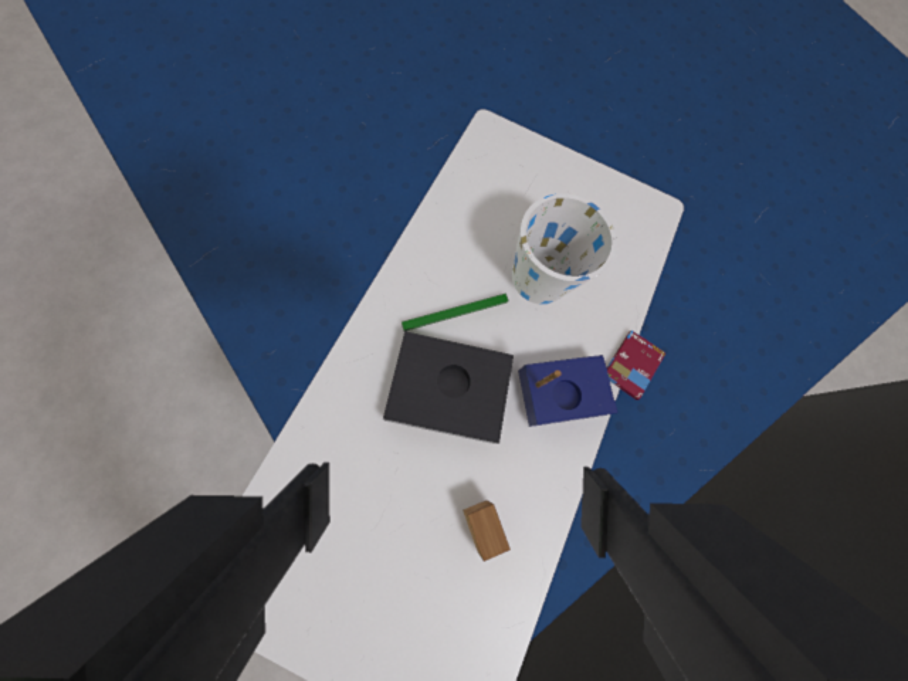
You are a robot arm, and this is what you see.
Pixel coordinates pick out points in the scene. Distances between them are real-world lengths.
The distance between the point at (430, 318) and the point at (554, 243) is 162 mm.
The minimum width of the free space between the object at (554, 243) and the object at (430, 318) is 14 mm.
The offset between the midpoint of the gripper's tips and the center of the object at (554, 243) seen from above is 244 mm.
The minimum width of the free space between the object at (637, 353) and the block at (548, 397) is 7 mm.
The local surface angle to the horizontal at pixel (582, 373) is 0 deg.
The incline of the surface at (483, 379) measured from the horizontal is 0 deg.
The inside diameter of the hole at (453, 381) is 33 mm.
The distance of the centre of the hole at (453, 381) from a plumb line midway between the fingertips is 87 mm.
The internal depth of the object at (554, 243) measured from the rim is 87 mm.
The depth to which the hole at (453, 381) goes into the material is 18 mm.
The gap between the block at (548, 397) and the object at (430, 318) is 76 mm.
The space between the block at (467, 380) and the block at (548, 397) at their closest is 11 mm.
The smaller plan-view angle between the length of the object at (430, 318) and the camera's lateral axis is 18 deg.
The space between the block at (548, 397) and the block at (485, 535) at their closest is 83 mm.
